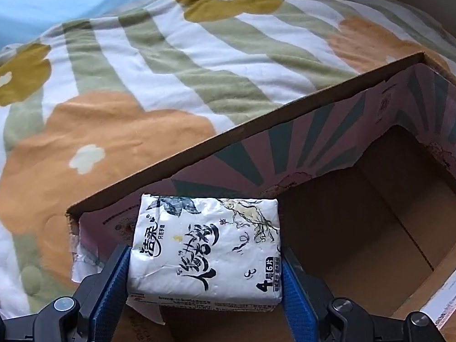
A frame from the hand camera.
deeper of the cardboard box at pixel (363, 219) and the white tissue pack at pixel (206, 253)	cardboard box
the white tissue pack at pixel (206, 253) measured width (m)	0.059
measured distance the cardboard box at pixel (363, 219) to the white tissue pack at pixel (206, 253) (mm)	177
